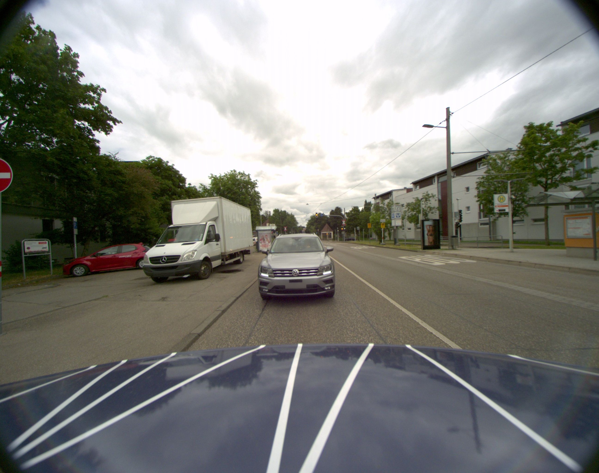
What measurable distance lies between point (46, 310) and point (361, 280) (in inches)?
352

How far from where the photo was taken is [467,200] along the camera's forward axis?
2915 cm

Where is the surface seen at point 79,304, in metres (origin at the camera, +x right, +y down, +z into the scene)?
(-6.10, 1.80, 5.81)

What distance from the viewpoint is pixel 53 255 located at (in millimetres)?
16130

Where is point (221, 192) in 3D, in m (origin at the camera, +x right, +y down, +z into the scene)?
(-16.69, -9.89, 44.57)

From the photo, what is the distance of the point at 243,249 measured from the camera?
1215cm

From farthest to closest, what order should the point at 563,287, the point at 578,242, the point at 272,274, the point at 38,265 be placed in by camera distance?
the point at 38,265 → the point at 578,242 → the point at 563,287 → the point at 272,274

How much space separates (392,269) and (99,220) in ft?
63.8

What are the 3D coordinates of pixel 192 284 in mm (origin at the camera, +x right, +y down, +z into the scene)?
(-3932, 1667, 7628)

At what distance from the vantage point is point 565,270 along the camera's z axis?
7.08 meters

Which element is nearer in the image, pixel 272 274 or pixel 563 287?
pixel 272 274

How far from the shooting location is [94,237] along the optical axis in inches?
587

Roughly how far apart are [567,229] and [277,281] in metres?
12.5

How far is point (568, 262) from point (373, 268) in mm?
7428

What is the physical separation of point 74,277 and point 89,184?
4.98 metres

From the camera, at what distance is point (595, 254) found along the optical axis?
7.71 m

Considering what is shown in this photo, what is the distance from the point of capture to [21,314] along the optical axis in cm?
506

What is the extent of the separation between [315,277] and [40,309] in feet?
23.5

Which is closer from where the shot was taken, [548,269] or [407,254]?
[548,269]

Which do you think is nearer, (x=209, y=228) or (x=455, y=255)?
(x=209, y=228)

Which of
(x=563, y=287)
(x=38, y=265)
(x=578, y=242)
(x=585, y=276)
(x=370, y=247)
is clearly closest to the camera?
(x=563, y=287)

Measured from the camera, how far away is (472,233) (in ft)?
93.9

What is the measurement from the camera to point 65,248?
17.0 m
